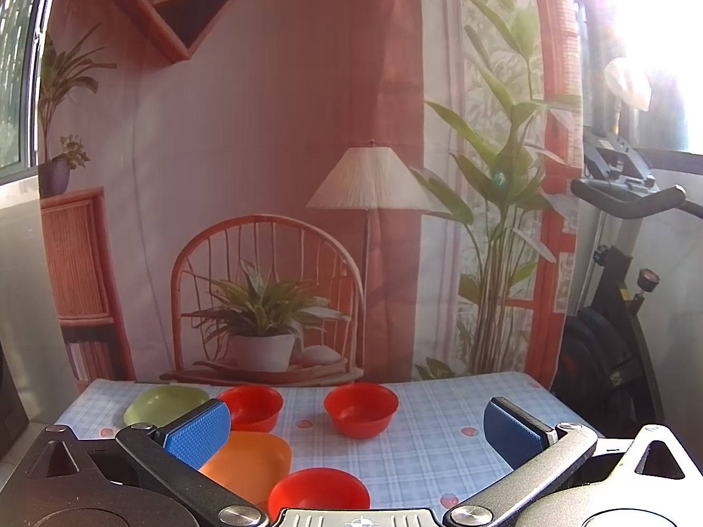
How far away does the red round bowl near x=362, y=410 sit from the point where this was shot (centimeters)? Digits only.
66.4

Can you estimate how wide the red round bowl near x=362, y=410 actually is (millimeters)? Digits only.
114

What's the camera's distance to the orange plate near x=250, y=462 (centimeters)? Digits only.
54.5

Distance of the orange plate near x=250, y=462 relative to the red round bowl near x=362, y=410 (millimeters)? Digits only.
214

